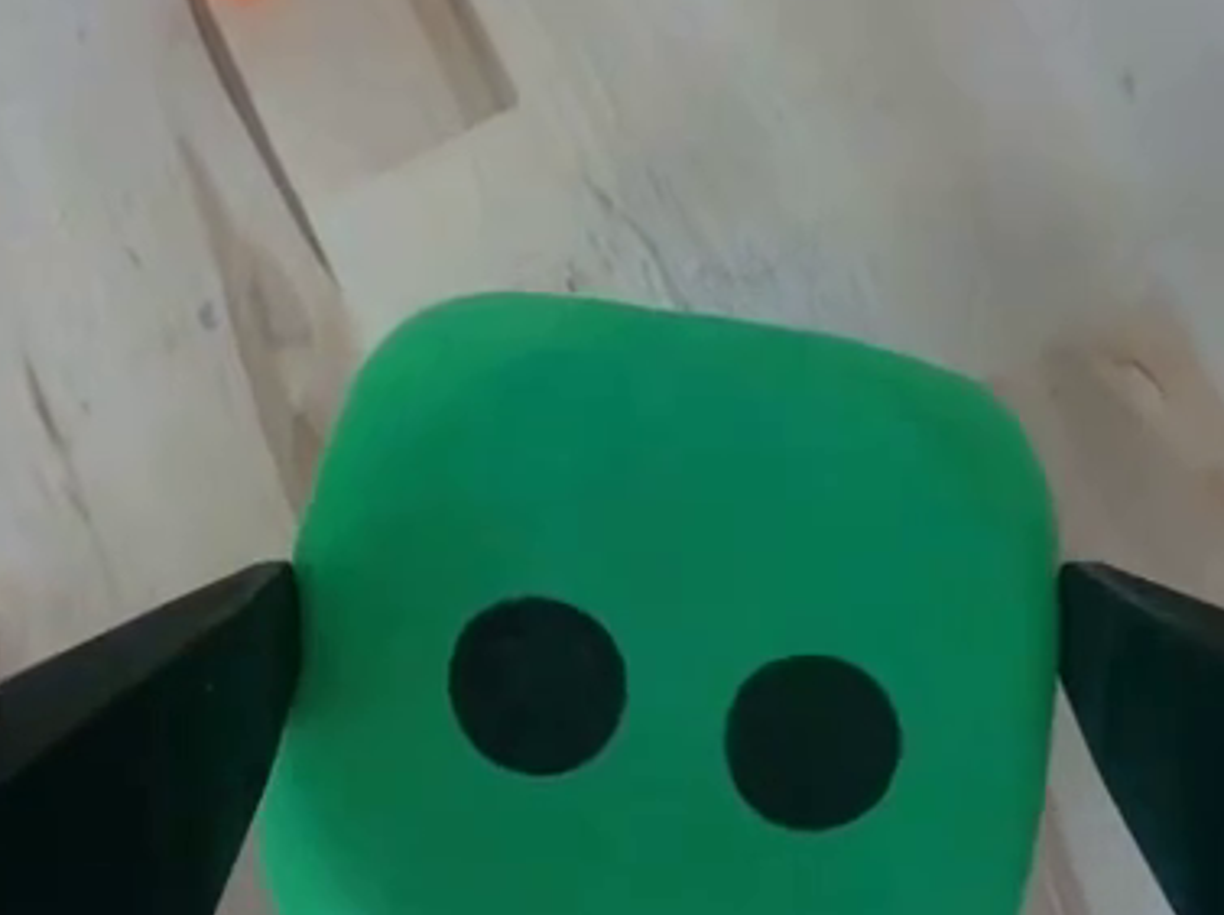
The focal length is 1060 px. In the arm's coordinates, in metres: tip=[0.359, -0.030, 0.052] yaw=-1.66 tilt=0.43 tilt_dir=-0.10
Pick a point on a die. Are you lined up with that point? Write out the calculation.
Die: at (676, 640)
Going straight down, the gripper lands at: (683, 601)
Offset right in the picture ≈ -0.002 m
Offset up in the picture ≈ -0.003 m
Picture right, in the arm's axes = (cos(yaw), sin(yaw)) = (cos(-1.66), sin(-1.66)) = (-0.089, -0.996)
Picture up, in the arm's axes = (-sin(yaw), cos(yaw)) = (0.996, -0.089)
Move = offset right × picture right + offset up × picture up = -0.002 × (-0.089, -0.996) + (-0.003) × (0.996, -0.089) = (-0.003, 0.002) m
New position = tip + move = (0.359, -0.030) + (-0.003, 0.002) = (0.356, -0.028) m
Distance to move = √((-0.003)² + 0.002²) = 0.004 m
Lined up (within 0.02 m)? 0.004 < 0.02, so yes
